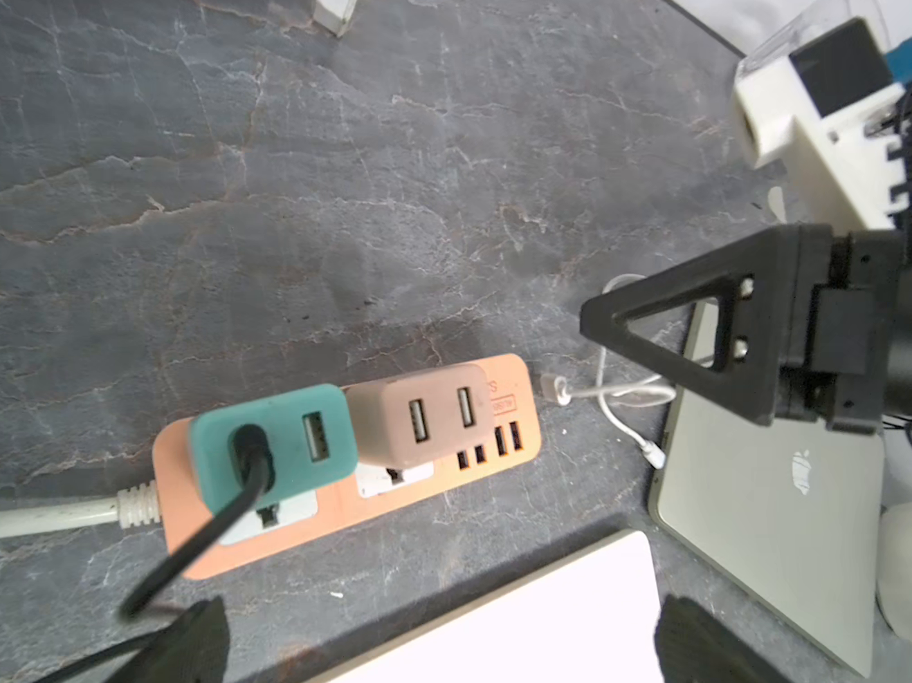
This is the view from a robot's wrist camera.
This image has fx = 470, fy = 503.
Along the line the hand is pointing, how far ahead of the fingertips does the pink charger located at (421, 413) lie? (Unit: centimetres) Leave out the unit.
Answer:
6.1
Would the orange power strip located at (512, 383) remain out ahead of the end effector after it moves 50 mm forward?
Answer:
Yes.
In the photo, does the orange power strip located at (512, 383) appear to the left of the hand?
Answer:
No.
